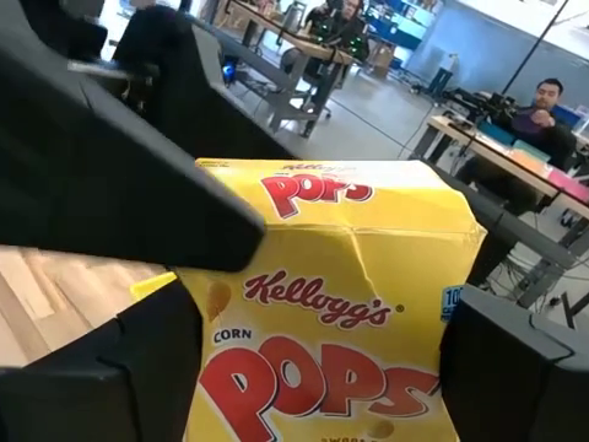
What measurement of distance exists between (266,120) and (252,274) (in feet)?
12.006

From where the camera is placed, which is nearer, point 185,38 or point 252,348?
point 252,348

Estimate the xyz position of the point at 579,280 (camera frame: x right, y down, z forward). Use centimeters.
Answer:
(225.9, 47.2, 320.7)

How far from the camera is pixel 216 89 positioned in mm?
144

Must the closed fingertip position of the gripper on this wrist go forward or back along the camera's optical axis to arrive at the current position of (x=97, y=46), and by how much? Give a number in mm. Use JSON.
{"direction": "forward", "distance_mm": 22}

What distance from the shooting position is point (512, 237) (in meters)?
2.433

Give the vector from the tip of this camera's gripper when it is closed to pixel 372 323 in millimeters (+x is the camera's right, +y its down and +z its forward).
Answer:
(10, 4, -24)

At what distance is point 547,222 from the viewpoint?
2708 millimetres

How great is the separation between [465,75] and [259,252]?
17.678 ft

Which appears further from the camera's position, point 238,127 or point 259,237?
point 238,127

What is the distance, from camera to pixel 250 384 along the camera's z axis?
0.299ft

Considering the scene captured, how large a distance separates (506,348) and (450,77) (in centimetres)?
543.5

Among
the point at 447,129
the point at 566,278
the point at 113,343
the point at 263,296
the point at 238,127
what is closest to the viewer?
the point at 113,343

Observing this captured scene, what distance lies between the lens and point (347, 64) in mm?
3510

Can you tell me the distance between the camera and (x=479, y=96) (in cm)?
288.8

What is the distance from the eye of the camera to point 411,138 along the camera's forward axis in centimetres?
461.4

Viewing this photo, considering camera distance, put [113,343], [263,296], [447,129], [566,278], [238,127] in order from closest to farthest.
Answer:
[113,343] → [263,296] → [238,127] → [447,129] → [566,278]

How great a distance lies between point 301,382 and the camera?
0.091 meters

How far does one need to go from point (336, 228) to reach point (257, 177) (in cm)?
2.2

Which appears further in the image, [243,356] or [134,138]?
[243,356]

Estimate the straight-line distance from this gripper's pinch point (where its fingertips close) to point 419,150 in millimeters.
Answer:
2949

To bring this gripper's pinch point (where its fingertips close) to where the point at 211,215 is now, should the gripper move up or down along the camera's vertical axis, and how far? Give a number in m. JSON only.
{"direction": "up", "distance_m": 0.019}

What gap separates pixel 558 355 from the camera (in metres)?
0.061

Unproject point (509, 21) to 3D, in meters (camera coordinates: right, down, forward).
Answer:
(2.390, -2.214, 4.444)

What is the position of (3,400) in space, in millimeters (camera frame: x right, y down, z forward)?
(-27, 17, 36)

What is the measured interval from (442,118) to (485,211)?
73.7cm

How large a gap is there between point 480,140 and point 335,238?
9.219 feet
